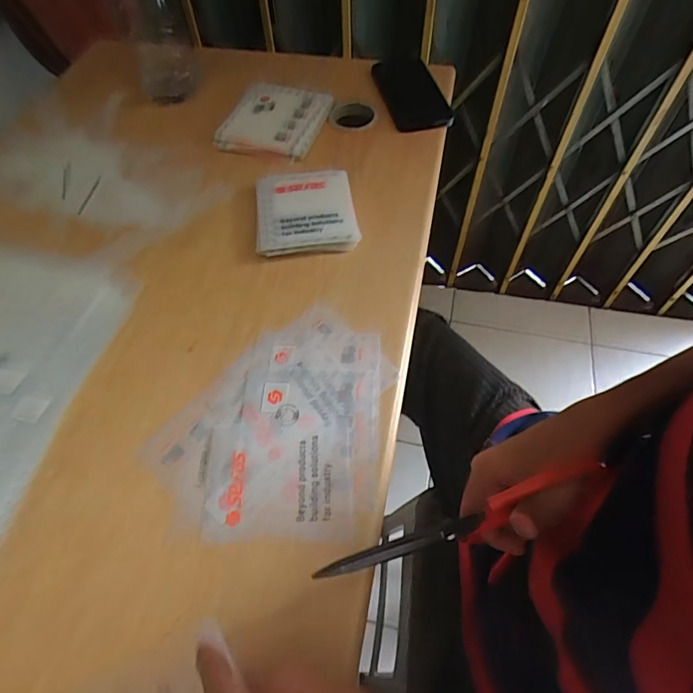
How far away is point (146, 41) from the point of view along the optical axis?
22.00 inches

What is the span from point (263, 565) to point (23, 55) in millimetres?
907

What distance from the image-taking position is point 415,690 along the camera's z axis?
1.365 feet

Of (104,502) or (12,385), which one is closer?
(104,502)

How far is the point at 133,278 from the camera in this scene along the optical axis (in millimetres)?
446

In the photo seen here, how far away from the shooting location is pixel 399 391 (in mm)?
378

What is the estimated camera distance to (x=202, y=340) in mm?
413

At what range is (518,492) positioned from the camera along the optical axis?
0.289m

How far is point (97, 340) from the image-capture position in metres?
0.407

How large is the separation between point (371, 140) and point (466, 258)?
2.873 ft

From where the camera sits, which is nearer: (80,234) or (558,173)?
(80,234)

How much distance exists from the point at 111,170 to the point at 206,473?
392 mm

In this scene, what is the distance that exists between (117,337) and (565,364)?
46.98 inches

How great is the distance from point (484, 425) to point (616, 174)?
80.0 cm

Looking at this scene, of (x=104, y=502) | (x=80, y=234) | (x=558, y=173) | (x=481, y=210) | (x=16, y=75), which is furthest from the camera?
(x=481, y=210)

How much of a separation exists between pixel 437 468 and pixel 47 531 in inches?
17.89

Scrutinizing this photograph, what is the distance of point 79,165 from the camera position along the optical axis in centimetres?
53.1

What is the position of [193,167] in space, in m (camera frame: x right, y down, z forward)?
(-0.183, -0.214, 0.531)

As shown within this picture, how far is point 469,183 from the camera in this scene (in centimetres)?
113.8

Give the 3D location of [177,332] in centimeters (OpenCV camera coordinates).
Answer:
(-15.9, -1.3, 41.8)

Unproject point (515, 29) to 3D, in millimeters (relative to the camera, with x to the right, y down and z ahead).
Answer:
(310, -582, 819)

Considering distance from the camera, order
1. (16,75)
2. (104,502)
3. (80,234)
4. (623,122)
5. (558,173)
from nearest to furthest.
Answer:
(104,502), (80,234), (16,75), (623,122), (558,173)

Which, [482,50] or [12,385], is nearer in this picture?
[12,385]
